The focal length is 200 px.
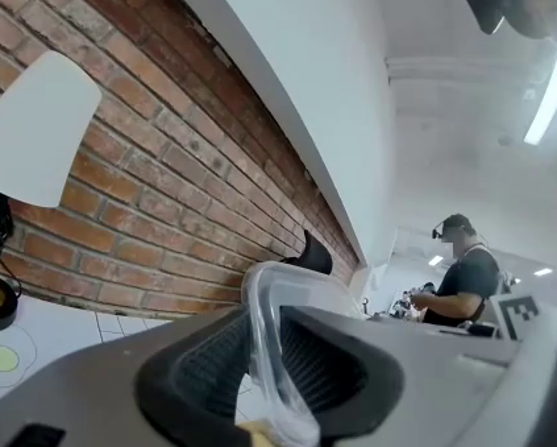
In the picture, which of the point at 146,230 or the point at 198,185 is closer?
the point at 146,230

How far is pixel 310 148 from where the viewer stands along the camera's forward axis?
2.215 ft

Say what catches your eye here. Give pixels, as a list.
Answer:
- clear film [274,367]

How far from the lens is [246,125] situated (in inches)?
22.10

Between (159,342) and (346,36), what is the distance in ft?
3.70

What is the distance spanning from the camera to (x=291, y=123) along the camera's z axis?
0.58 metres

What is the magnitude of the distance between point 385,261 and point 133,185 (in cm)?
288.0

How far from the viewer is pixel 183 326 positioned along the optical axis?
8.1cm

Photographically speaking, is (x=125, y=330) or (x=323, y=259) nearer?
(x=125, y=330)

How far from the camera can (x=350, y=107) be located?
82.8 centimetres

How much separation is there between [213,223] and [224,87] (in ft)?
1.27

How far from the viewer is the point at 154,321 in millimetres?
437

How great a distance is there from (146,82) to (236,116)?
26.3 centimetres

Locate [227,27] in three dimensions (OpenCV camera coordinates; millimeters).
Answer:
(-102, -429, 310)

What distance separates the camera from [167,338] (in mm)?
70

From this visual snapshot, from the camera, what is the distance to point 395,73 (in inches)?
53.19

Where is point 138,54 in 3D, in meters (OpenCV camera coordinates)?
(-0.281, -0.347, 0.269)

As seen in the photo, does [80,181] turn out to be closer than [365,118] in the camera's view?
Yes
